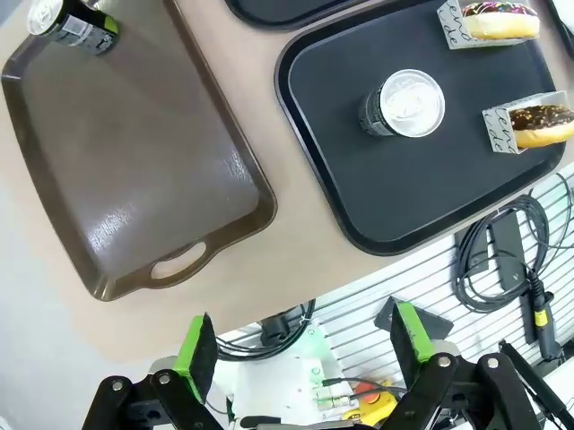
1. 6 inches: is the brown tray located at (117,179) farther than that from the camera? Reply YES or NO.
YES
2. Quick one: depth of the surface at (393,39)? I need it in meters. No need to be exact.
0.31 meters
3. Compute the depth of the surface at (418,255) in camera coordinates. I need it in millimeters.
529 millimeters
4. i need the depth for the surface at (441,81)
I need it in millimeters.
318 millimeters
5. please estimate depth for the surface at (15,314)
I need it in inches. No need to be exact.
17 inches
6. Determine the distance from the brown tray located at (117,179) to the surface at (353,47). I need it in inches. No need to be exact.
12 inches
